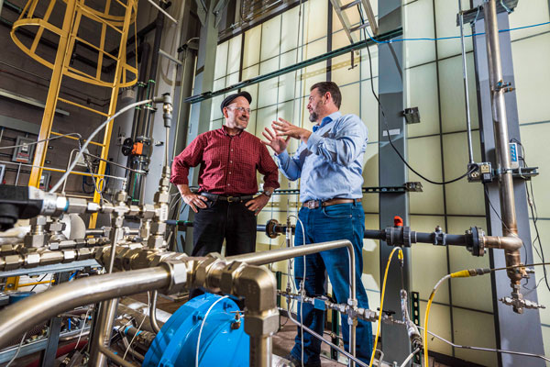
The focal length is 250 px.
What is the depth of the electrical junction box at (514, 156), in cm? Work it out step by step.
Edges: (513, 142), (515, 168)
Physical size ~ 12.3 cm
Size in pixels = sqrt((515 - 513)**2 + (168 - 142)**2) = 26 px
Depth = focal length * physical size / size in pixels = 250 * 12.3 / 26 = 118.3 cm
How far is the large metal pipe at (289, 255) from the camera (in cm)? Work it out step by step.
Edges: (226, 258), (354, 343)
Physical size ~ 31.7 cm
Size in pixels = sqrt((354 - 226)**2 + (343 - 258)**2) = 154 px
Depth = focal length * physical size / size in pixels = 250 * 31.7 / 154 = 51.5 cm
